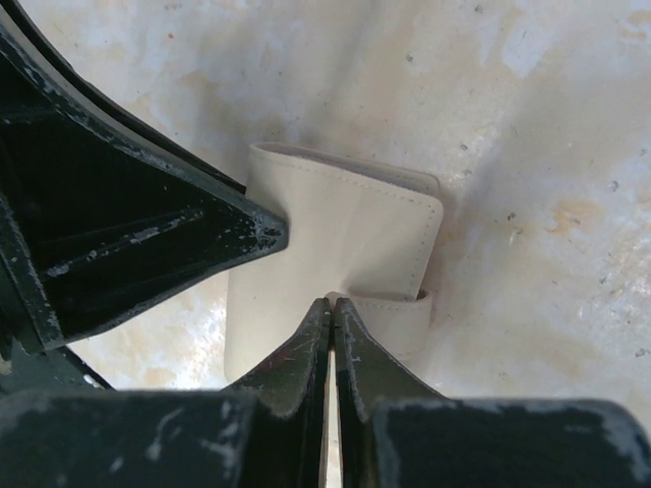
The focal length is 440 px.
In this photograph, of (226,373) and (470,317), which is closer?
(470,317)

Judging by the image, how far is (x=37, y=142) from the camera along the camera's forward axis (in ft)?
0.353

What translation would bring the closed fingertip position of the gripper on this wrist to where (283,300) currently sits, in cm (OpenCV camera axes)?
(-1.9, 0.1, 2.4)

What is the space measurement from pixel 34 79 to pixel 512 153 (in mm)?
132

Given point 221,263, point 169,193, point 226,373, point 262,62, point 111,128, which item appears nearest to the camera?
point 111,128

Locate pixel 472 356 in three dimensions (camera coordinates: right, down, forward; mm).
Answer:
(55, 42, 162)

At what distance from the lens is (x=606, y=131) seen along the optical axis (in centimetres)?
13.0

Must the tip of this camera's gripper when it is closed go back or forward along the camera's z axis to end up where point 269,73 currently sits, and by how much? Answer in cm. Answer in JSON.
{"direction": "forward", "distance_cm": 2.6}

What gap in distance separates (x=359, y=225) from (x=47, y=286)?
94 millimetres

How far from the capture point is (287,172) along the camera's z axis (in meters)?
0.160

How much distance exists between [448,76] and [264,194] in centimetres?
7.7

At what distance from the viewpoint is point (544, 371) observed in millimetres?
151

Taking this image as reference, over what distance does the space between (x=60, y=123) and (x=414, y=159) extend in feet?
0.352

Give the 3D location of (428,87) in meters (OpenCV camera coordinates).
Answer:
(0.036, -0.054, 0.150)

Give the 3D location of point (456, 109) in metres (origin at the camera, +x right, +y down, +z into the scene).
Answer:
(0.044, -0.046, 0.147)

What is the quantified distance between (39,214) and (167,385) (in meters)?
0.148

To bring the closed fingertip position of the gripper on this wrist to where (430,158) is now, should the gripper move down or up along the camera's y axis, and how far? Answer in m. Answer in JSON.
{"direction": "up", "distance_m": 0.052}

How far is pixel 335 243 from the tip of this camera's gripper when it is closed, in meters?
0.024

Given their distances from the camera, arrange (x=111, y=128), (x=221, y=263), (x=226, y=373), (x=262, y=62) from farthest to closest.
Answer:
(x=226, y=373) → (x=262, y=62) → (x=221, y=263) → (x=111, y=128)

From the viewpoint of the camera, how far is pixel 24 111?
0.333ft

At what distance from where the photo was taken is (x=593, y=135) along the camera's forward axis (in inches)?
5.18

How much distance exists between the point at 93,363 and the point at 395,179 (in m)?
0.210

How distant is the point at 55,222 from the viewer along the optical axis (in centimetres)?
11.8

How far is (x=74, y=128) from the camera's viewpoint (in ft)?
0.362

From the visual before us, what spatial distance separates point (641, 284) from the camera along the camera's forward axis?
5.25 inches

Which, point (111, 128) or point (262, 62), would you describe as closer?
point (111, 128)
